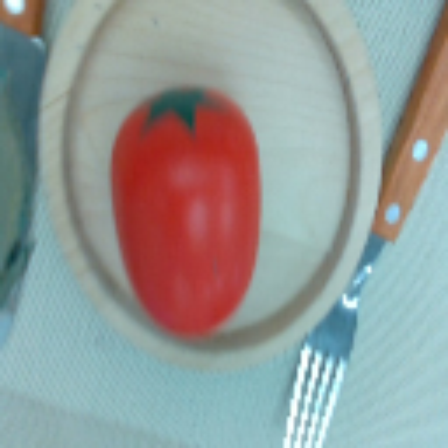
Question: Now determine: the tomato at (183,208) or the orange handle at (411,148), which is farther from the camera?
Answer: the orange handle

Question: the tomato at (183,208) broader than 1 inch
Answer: yes

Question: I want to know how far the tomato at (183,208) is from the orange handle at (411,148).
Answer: approx. 105 millimetres

